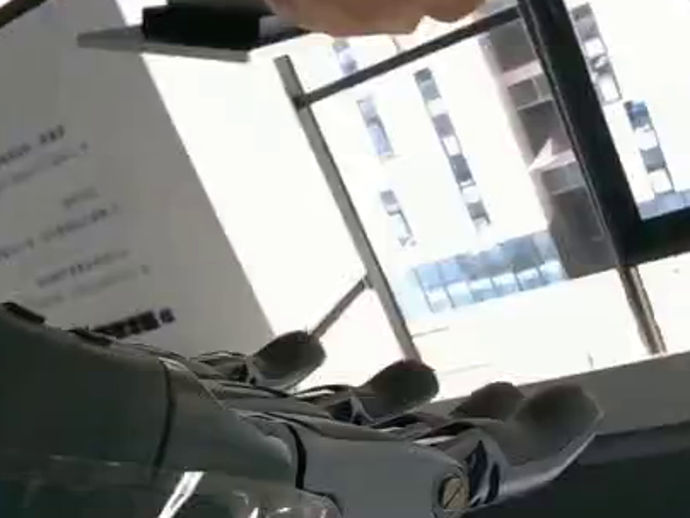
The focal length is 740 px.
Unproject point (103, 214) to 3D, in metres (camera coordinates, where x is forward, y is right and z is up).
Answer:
(3.365, -1.064, 0.203)

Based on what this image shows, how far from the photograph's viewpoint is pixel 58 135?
330.7 cm

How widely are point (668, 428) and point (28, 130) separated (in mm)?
3158

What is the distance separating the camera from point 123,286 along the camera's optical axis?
345.7 cm

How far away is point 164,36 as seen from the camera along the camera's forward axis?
1.16 metres

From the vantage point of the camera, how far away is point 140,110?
3090 millimetres

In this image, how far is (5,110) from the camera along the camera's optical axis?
3.38 metres

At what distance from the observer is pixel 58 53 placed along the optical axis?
123.82 inches

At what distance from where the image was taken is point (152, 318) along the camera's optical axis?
11.317 ft

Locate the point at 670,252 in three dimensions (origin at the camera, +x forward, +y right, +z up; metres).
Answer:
(3.477, 1.583, 0.033)

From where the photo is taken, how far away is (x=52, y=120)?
329.2 cm

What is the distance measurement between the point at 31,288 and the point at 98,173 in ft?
2.55

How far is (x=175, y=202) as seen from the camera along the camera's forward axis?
319.0 centimetres

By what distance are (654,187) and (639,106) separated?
1.301 feet

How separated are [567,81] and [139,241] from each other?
6.998 feet

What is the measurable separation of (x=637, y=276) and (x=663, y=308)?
210 millimetres

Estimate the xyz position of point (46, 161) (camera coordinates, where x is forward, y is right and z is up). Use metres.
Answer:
(3.389, -1.325, 0.441)
